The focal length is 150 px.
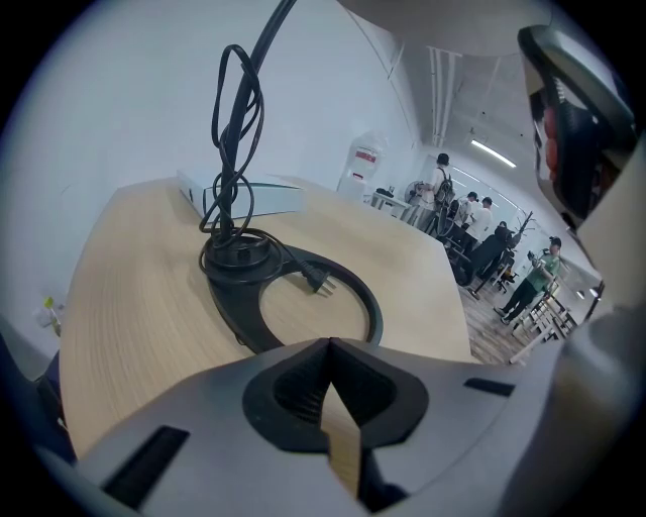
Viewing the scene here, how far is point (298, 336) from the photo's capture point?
4.96 inches

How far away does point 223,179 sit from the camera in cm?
11.4

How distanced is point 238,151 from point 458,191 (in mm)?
5391

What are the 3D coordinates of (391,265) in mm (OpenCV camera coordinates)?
(133, 10, 288)

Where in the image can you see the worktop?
(130, 293)

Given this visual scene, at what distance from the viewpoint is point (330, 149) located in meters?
1.10

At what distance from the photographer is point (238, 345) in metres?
0.10

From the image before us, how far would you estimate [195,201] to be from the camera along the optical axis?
0.23 m

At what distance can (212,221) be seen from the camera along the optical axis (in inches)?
8.85

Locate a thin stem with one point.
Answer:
(271, 28)

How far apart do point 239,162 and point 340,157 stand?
95.3cm

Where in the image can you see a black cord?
[229,152]

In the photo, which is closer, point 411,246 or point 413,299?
point 413,299

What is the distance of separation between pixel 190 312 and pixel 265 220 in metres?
0.23

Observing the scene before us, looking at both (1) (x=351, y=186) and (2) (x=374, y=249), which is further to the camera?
(1) (x=351, y=186)

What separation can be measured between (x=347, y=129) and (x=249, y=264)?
5.000 ft

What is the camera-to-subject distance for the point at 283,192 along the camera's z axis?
314 mm

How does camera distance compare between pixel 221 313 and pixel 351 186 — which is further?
pixel 351 186

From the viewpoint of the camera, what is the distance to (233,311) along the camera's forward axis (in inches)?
4.35

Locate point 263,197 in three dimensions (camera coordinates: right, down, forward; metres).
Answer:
(-0.122, -0.127, 0.283)
